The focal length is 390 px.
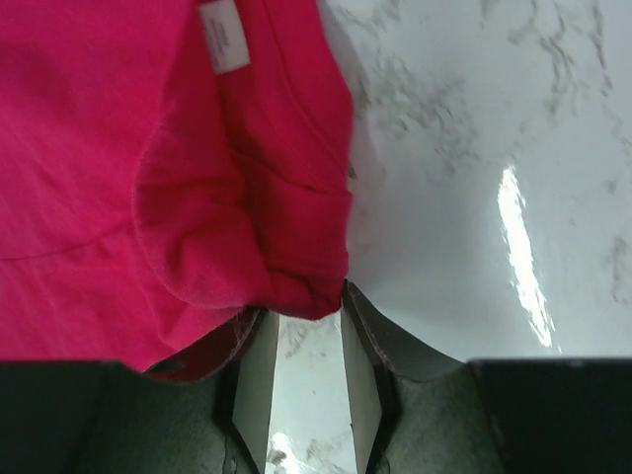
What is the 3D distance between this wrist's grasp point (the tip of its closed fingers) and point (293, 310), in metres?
0.015

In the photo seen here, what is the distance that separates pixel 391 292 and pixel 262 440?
2.79 inches

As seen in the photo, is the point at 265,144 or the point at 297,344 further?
the point at 297,344

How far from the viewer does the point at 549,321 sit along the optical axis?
131 mm

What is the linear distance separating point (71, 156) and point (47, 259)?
0.198 feet

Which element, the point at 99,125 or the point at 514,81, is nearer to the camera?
the point at 514,81

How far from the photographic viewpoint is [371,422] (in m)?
0.073

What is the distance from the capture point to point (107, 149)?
0.160 meters

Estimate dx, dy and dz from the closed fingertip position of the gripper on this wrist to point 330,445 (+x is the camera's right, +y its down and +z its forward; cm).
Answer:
(0.9, 7.6, 3.0)

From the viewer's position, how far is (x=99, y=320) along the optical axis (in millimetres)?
192

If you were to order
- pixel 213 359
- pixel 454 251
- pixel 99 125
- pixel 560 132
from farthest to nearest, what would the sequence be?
1. pixel 99 125
2. pixel 454 251
3. pixel 560 132
4. pixel 213 359

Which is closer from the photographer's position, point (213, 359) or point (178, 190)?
point (213, 359)

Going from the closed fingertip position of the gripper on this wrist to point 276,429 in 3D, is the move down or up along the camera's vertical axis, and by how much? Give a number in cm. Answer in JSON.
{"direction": "down", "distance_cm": 7.2}

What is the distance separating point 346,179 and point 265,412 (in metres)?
0.080

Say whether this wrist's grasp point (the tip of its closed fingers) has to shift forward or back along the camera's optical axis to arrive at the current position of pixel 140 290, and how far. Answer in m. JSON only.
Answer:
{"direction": "forward", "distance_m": 0.030}

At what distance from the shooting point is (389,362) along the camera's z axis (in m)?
0.075

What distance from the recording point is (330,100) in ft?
0.423

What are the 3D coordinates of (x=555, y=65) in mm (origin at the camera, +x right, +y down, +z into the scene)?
(70, -50, 111)

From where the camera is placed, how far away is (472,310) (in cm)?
13.9

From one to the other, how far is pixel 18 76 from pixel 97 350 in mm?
131

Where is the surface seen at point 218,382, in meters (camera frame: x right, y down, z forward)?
(-0.015, 0.023, 0.061)

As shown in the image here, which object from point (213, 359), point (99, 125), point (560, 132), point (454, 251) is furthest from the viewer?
point (99, 125)

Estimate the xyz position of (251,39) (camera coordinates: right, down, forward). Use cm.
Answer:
(-2.1, -6.6, 12.9)

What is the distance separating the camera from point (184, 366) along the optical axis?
0.072 meters

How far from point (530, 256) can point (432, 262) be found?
0.104 ft

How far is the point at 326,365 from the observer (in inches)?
6.55

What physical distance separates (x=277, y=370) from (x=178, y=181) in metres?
0.098
